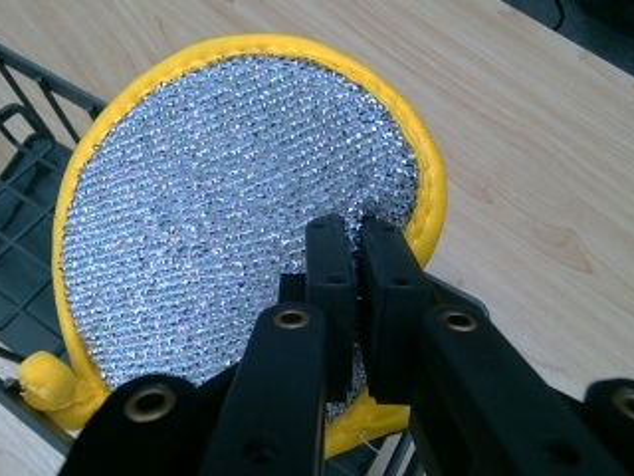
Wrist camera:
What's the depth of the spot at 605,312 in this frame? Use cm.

23.4 centimeters.

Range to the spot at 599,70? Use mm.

329 millimeters.

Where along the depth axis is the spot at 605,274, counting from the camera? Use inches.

9.6 inches.

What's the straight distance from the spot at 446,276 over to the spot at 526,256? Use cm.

5.0 centimeters.

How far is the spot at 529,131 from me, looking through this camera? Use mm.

295 millimeters.

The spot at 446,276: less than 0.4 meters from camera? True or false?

True.

